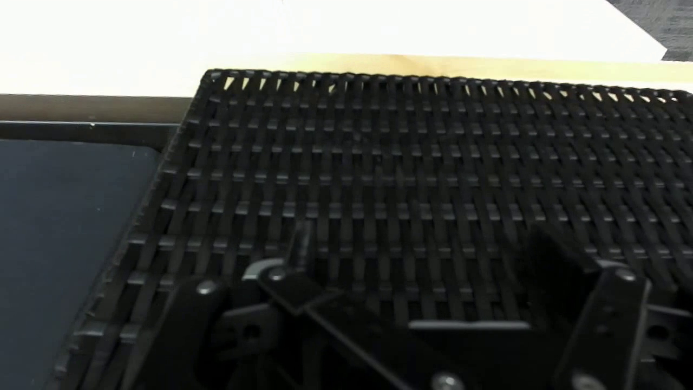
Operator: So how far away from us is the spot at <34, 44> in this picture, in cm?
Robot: Looks like 34.3 cm.
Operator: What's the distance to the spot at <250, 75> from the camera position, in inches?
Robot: Close to 10.2 in.
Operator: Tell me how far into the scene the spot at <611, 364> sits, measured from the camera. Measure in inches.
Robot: It's roughly 3.0 in from the lens.
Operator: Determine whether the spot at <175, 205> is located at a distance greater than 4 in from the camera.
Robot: Yes.
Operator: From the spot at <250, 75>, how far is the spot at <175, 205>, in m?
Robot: My estimate is 0.118 m.
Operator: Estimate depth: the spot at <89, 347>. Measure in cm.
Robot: That's 13.0 cm.
